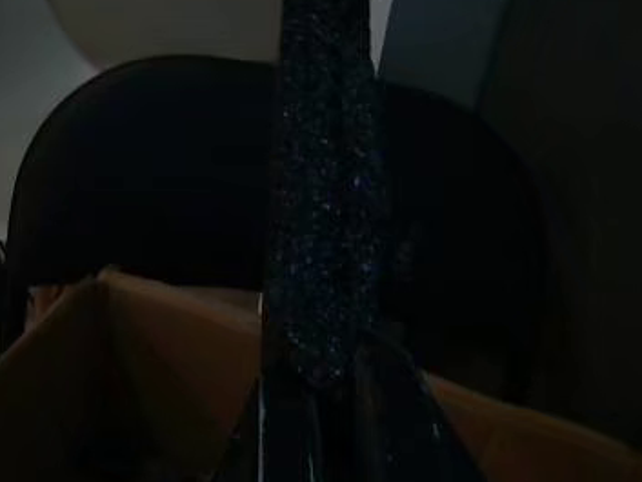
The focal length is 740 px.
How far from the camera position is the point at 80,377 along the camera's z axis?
0.583 metres

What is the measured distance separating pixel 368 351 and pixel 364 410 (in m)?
0.012

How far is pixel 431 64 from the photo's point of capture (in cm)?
71.1

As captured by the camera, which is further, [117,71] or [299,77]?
[117,71]

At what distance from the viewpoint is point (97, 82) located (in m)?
0.575

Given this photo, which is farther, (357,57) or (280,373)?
(357,57)

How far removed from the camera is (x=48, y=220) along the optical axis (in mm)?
572

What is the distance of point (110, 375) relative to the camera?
0.614 metres

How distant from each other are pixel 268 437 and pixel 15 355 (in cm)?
46.0

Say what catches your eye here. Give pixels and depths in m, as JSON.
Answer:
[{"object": "slab", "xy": [326, 139], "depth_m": 0.117}]

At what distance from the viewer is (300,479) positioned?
74mm

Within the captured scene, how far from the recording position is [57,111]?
1.880ft

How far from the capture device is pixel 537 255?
62.1 centimetres

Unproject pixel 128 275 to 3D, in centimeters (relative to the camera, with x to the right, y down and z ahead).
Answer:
(-15.6, 2.8, 58.0)

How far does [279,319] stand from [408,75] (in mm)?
632

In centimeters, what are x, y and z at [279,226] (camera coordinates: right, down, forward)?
(-0.6, -0.2, 10.7)

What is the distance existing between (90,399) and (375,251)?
1.836ft

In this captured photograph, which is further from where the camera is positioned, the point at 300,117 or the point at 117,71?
the point at 117,71
